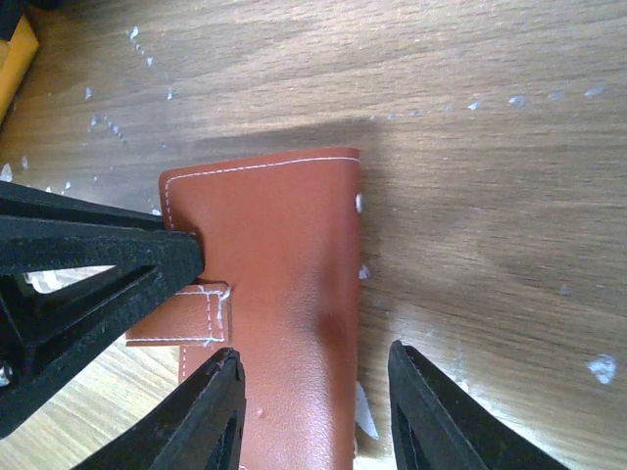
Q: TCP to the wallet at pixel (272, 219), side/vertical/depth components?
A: 14 mm to the left, 24 mm up, 38 mm forward
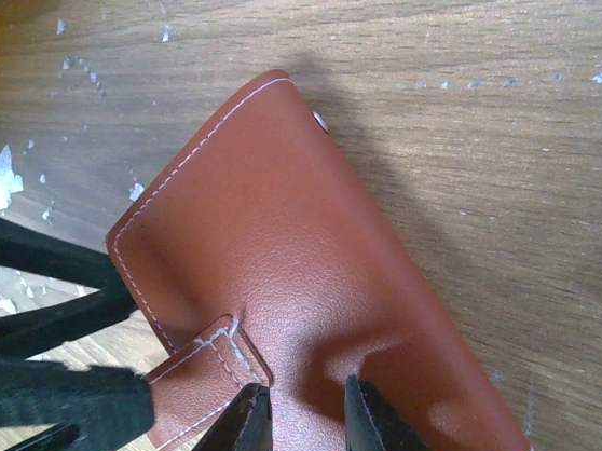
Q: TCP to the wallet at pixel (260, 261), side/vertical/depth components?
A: 12 mm to the left, 26 mm up, 20 mm forward
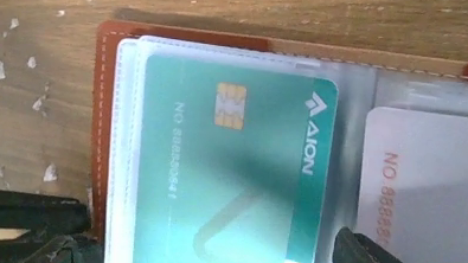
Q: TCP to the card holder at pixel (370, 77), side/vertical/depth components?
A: 34 mm to the right, 33 mm up, 18 mm forward
